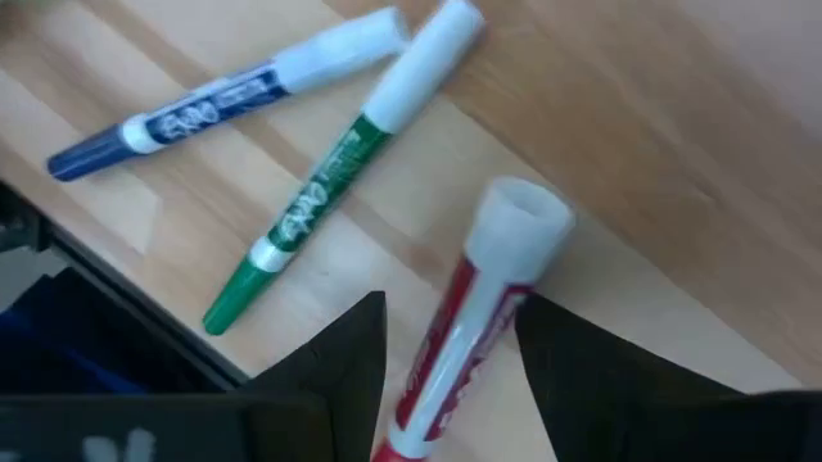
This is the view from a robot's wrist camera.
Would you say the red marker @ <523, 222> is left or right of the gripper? The answer is right.
